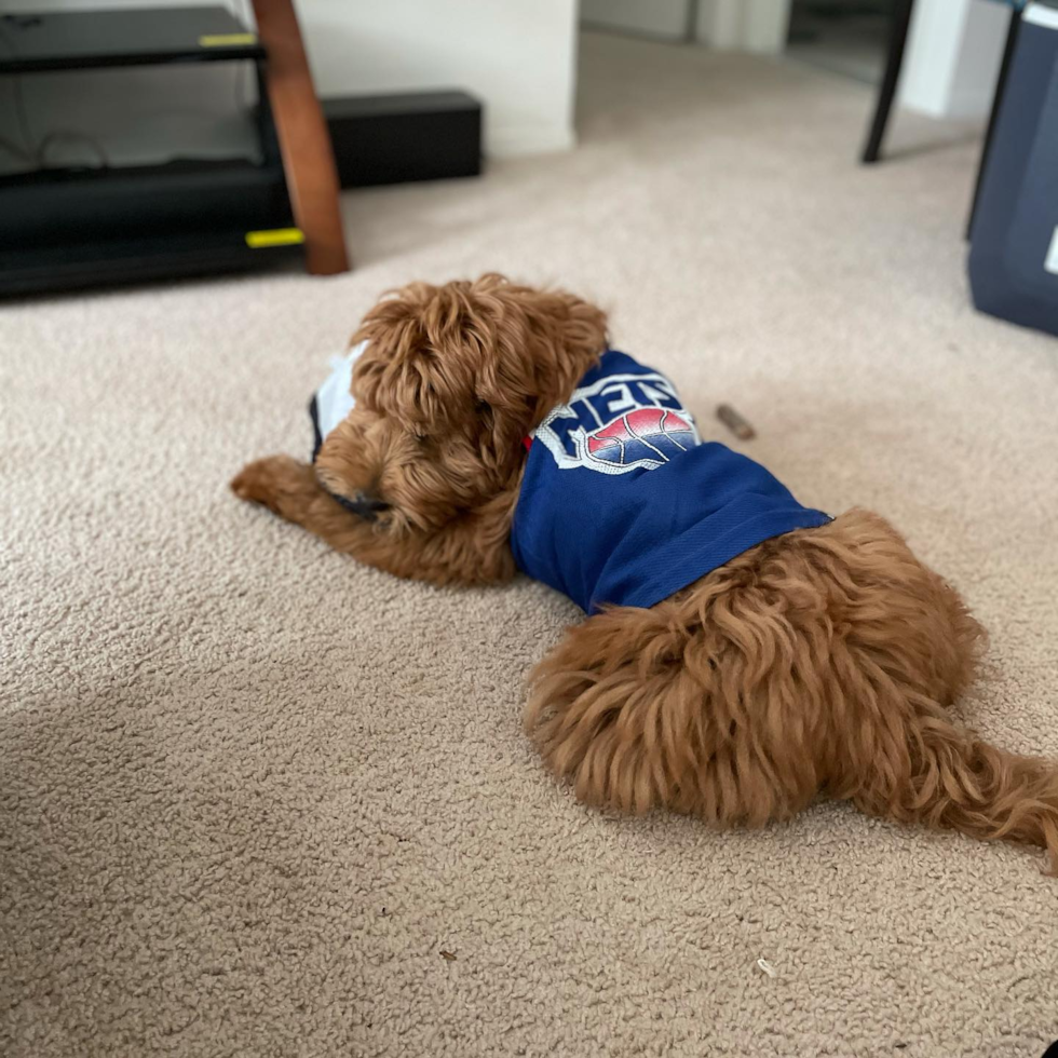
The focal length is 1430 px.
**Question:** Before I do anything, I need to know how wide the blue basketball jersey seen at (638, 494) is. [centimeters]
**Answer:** Roughly 29.6 centimeters.

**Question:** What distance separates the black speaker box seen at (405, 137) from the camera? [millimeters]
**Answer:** Roughly 2608 millimeters.

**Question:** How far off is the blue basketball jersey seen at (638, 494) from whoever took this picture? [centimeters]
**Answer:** Roughly 134.5 centimeters.

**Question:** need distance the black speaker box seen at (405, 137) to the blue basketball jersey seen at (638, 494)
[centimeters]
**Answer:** Roughly 147.3 centimeters.

